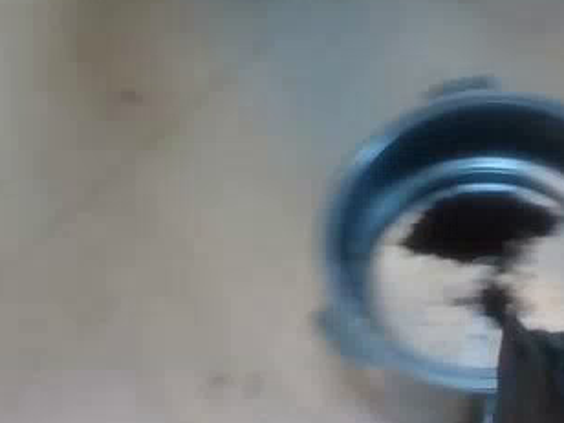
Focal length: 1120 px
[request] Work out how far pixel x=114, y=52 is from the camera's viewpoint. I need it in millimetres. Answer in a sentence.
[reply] Measured from the camera, pixel x=114, y=52 is 273 mm away.
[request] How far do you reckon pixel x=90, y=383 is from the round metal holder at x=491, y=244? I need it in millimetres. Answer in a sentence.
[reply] In the real scene, pixel x=90, y=383 and the round metal holder at x=491, y=244 are separated by 88 mm, point to point.
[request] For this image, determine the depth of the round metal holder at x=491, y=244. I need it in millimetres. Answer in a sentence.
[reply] Measured from the camera, the round metal holder at x=491, y=244 is 221 mm away.
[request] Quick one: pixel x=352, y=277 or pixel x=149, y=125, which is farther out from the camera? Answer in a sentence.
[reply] Between pixel x=149, y=125 and pixel x=352, y=277, the one lying at greater depth is pixel x=149, y=125.
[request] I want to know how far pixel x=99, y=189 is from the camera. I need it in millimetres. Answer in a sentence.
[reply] Pixel x=99, y=189 sits 256 mm from the camera.
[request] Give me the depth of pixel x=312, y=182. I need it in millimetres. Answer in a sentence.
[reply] Measured from the camera, pixel x=312, y=182 is 252 mm away.
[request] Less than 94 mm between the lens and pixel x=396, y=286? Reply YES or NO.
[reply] NO
